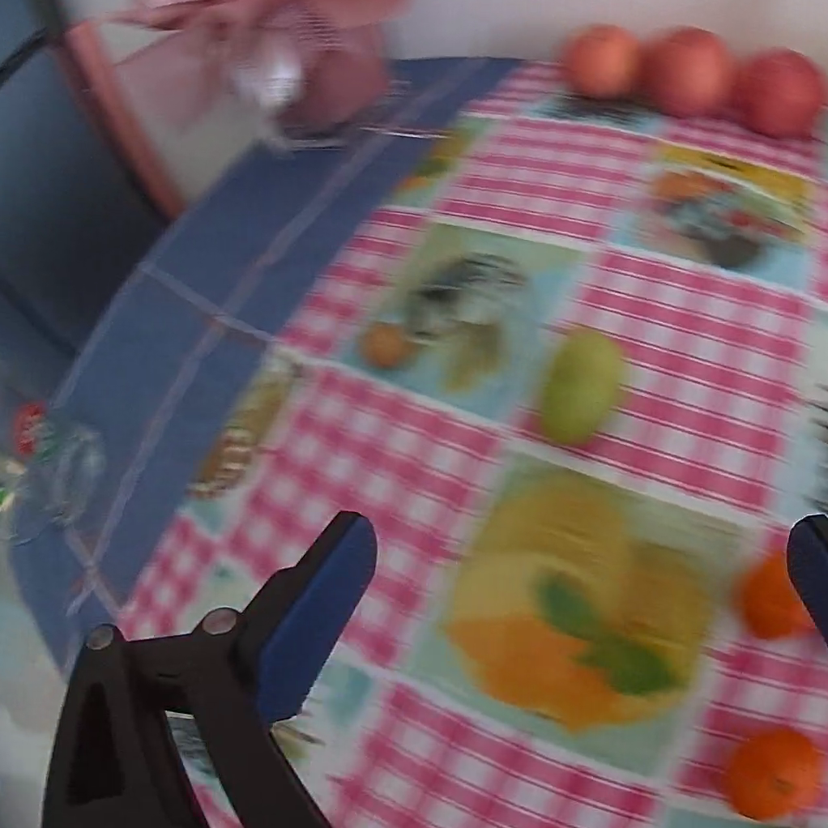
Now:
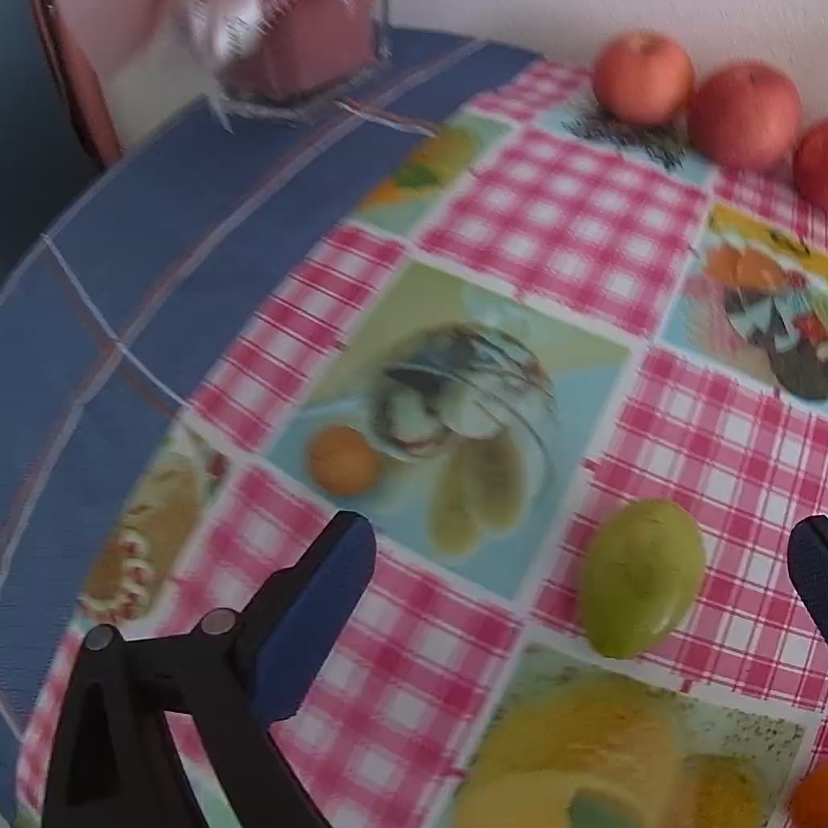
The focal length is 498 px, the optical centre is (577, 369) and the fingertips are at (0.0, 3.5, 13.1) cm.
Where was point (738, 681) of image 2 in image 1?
[680, 482]
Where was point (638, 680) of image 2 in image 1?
[595, 478]
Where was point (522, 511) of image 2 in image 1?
[507, 363]
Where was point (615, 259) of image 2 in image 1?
[577, 195]
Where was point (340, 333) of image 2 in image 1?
[383, 275]
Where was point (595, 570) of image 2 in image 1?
[550, 392]
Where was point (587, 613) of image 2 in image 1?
[547, 424]
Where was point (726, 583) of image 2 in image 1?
[665, 405]
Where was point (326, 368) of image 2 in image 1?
[374, 298]
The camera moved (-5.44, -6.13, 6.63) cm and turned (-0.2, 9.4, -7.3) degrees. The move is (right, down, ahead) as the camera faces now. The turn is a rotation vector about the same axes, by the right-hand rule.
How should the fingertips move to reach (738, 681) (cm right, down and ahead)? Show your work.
Match in image 1: (680, 482)
Lens distortion: too large to triangulate
Estimated depth ≈ 14.7 cm
Right of the camera ≈ 5.8 cm
Down from the camera ≈ 11.2 cm
Offset = (right, down, depth) − fingertips = (5.8, 11.2, 14.7) − (0.0, 3.5, 13.1) = (5.8, 7.7, 1.6) cm
If I closed now, would that point be between the fingertips? no
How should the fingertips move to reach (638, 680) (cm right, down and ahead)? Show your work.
Match in image 1: (595, 478)
Lens distortion: too large to triangulate
Estimated depth ≈ 14.5 cm
Right of the camera ≈ 2.1 cm
Down from the camera ≈ 10.6 cm
Offset = (right, down, depth) − fingertips = (2.1, 10.6, 14.5) − (0.0, 3.5, 13.1) = (2.1, 7.1, 1.4) cm
If I closed now, would that point be between the fingertips? no
